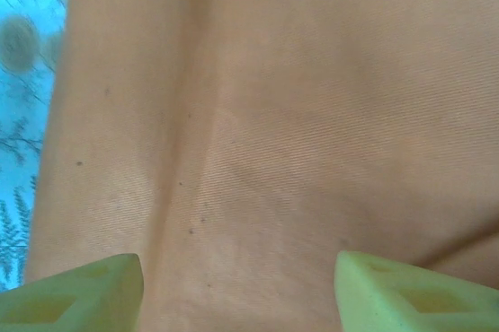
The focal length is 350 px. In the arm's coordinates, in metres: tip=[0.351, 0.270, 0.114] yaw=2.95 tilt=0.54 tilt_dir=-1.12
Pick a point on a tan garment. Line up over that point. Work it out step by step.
Tan garment: at (284, 94)
Where the gripper would land: (292, 209)
Error right in the image: about -0.004 m
Error up in the image: about 0.055 m
Image right, in the arm's axes = (cos(yaw), sin(yaw)) = (cos(2.95), sin(2.95)) = (-0.982, 0.190)
Image up, in the arm's axes = (-sin(yaw), cos(yaw)) = (-0.190, -0.982)
Move = error right * image right + error up * image up = -0.004 * (-0.982, 0.190) + 0.055 * (-0.190, -0.982) = (-0.007, -0.055) m
Target = tip + move = (0.351, 0.270) + (-0.007, -0.055) = (0.344, 0.215) m
Distance to move = sqrt((-0.007)^2 + (-0.055)^2) = 0.055 m
Lined up before the move (within 0.02 m)? 0.055 >= 0.02, so no
